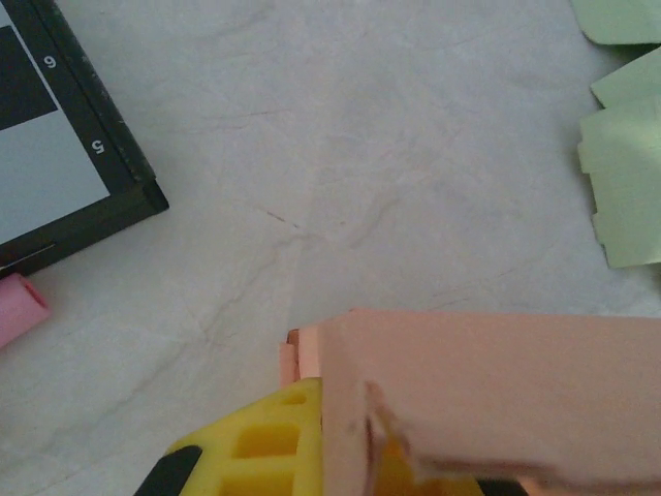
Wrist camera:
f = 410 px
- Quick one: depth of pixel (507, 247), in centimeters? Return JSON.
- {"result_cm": 23.4}
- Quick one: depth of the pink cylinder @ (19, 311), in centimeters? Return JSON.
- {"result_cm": 15.7}
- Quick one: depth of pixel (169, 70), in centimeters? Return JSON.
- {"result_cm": 21.1}
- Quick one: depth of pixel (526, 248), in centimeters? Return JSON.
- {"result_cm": 23.7}
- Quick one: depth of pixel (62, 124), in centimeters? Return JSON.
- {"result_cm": 15.4}
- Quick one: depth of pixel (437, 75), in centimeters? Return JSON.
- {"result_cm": 24.8}
